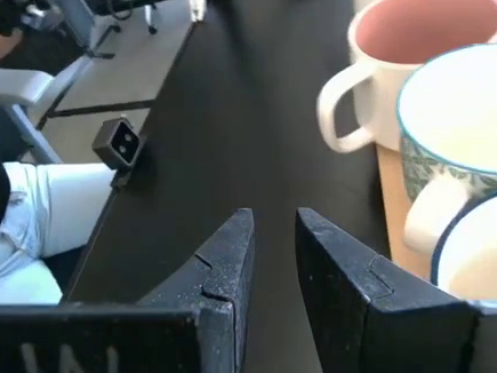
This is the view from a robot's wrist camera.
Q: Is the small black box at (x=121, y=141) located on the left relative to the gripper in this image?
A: yes
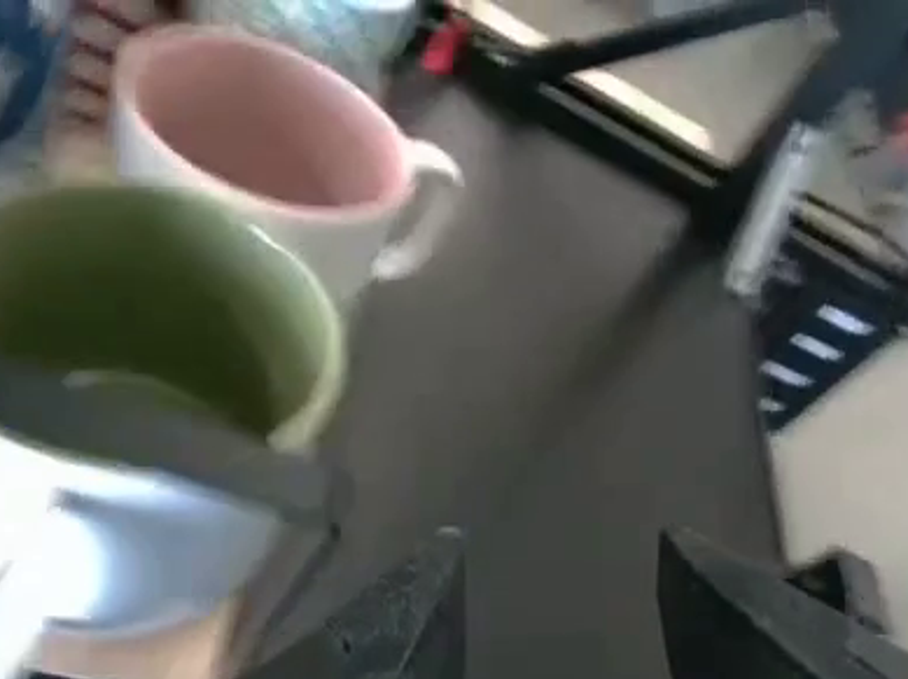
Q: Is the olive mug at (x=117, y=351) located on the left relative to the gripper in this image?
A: yes
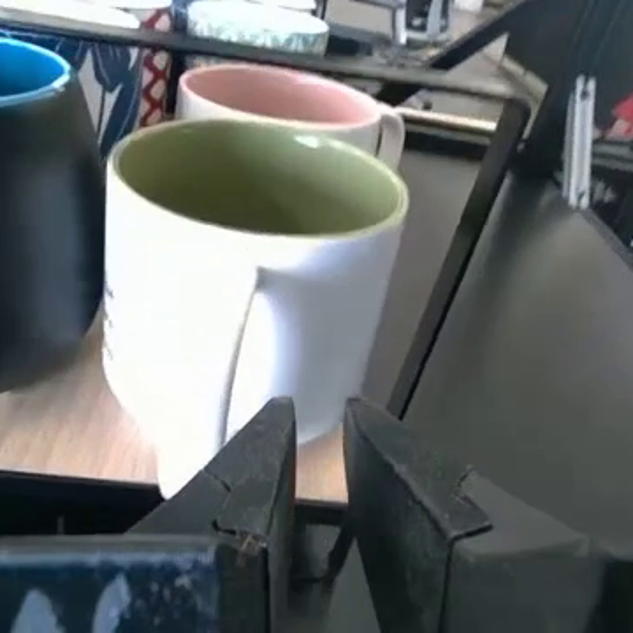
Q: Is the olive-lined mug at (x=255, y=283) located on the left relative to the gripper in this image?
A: yes
